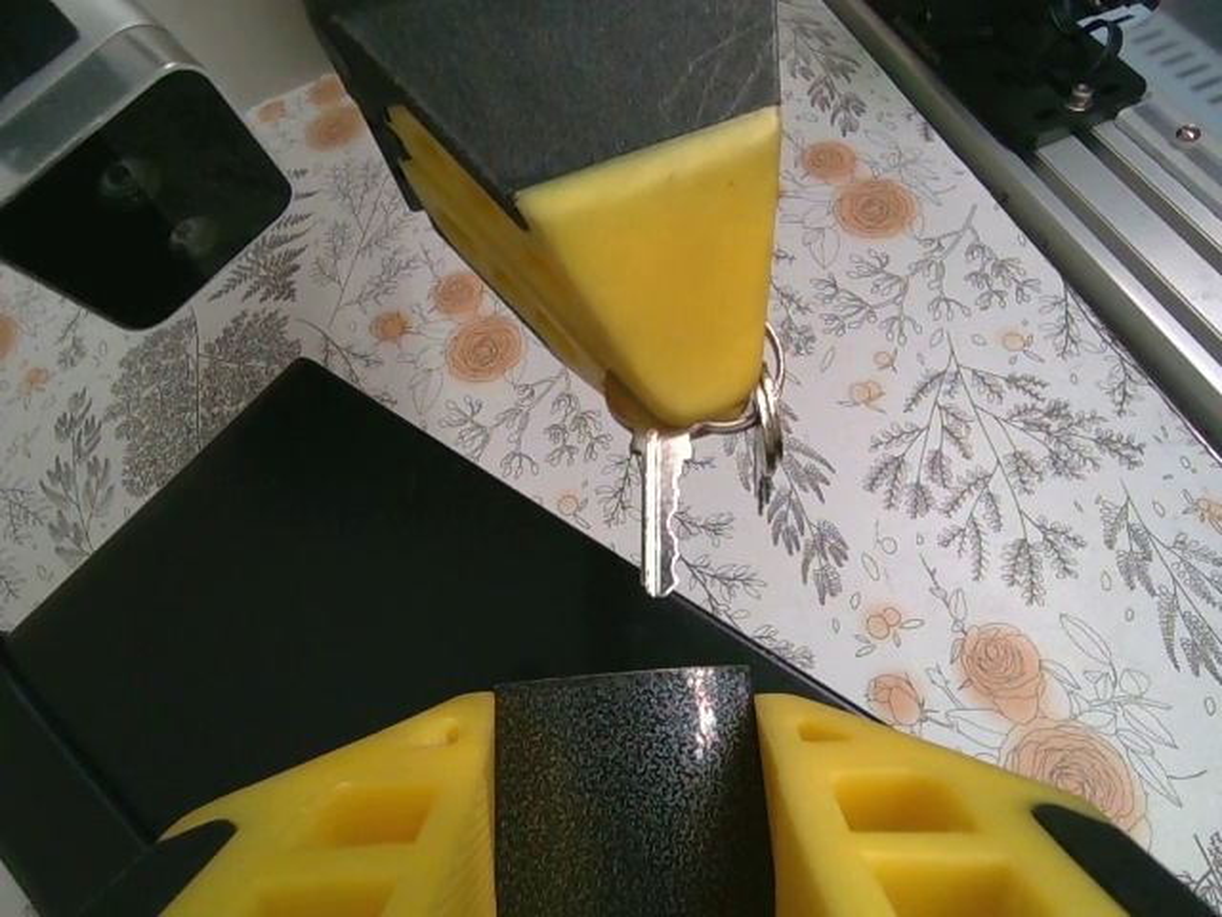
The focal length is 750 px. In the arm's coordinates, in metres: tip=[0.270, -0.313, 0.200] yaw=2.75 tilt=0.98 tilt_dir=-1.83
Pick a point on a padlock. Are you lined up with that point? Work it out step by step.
Padlock: pixel (621, 780)
Where the gripper would land if lowered straight down: (631, 732)
Gap right in the image ≈ 0.001 m
Gap up in the image ≈ -0.006 m
Image right, in the arm's axes = (cos(yaw), sin(yaw)) = (cos(2.75), sin(2.75)) = (-0.924, 0.382)
Image up, in the arm's axes = (-sin(yaw), cos(yaw)) = (-0.382, -0.924)
Move = gap right · image right + gap up · image up = 0.001 · (-0.924, 0.382) + (-0.006) · (-0.382, -0.924) = (0.001, 0.006) m
Goal = tip + move = (0.270, -0.313) + (0.001, 0.006) = (0.271, -0.307) m
Length of the move = √(0.001² + 0.006²) = 0.006 m
Lined up (within 0.02 m)? 0.006 < 0.02, so yes
